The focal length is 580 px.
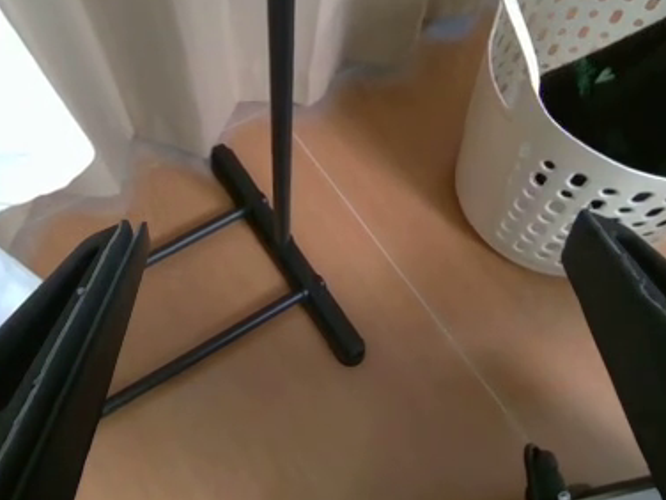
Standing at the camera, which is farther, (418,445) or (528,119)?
(418,445)

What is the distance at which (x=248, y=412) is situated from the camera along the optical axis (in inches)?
31.20

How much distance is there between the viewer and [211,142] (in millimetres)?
939

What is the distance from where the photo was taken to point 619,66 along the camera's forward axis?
65.5 cm

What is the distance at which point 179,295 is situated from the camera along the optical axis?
2.819 ft

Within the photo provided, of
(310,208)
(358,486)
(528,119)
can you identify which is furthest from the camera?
(310,208)

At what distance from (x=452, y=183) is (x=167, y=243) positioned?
1.557 ft

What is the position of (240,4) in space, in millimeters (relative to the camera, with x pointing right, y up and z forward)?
(-128, 340, 804)

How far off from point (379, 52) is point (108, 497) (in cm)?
81.8

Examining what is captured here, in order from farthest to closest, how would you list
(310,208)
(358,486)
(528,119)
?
1. (310,208)
2. (358,486)
3. (528,119)

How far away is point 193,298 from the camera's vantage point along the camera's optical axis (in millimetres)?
859

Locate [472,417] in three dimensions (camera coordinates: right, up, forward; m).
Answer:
(0.194, -0.233, 0.808)

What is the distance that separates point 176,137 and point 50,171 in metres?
0.395

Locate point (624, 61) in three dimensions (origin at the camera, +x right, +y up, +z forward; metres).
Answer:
(0.321, 0.208, 0.650)

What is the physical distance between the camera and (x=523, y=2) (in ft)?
2.627

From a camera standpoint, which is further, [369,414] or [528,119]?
[369,414]

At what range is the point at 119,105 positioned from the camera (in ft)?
2.784

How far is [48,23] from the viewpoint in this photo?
61.2cm

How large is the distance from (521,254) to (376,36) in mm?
438

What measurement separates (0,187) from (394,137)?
67.2 centimetres

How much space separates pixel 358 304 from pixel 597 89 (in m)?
0.424

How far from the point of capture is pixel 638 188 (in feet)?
2.030
